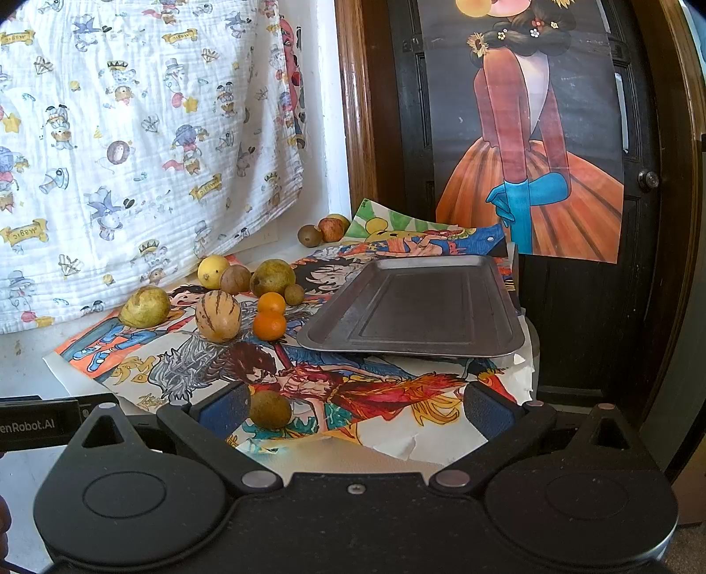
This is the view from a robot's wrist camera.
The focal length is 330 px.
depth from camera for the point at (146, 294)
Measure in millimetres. 343 mm
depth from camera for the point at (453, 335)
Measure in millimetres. 297 mm
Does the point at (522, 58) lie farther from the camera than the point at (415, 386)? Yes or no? yes
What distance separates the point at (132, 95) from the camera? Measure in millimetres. 309 mm
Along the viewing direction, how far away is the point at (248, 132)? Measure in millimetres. 545 mm
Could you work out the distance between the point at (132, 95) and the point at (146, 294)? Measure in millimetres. 287 mm
